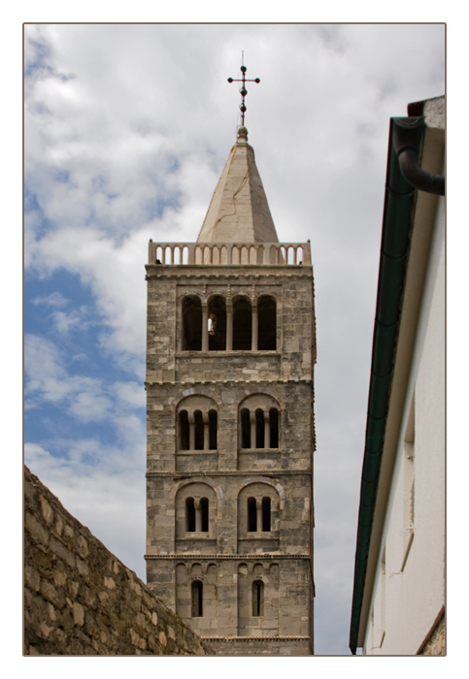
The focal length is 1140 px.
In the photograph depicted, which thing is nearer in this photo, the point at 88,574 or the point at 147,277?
the point at 88,574

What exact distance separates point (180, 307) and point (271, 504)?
6684mm

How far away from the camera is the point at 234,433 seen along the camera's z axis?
3428 cm

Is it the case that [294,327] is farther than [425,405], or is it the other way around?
[294,327]

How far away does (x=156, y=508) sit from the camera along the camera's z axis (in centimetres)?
3369

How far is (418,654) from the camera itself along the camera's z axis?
8609 millimetres

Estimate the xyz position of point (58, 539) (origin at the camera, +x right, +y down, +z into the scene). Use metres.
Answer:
(-1.23, 1.40, 7.99)

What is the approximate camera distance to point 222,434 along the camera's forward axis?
1352 inches

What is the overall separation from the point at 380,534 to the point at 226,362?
19.2 metres

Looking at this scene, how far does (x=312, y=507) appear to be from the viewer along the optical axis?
114 ft

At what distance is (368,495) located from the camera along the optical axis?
14.2 metres

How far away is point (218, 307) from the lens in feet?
120

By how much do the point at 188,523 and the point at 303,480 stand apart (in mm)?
3622

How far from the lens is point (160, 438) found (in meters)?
34.2

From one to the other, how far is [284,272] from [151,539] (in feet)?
30.2

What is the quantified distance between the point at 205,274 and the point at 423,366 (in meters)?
26.9

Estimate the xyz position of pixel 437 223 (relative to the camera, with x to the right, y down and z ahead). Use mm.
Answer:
(1354, -774, 7617)

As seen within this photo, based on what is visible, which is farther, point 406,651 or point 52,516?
point 406,651

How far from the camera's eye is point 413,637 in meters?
9.53

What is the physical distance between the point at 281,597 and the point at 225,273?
9.98 meters

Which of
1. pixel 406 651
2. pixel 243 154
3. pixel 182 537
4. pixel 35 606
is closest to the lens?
pixel 35 606

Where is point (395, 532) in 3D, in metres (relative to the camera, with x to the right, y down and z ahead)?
(1.71, 2.04, 12.10)

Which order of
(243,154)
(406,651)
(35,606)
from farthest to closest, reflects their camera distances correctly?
(243,154) > (406,651) > (35,606)
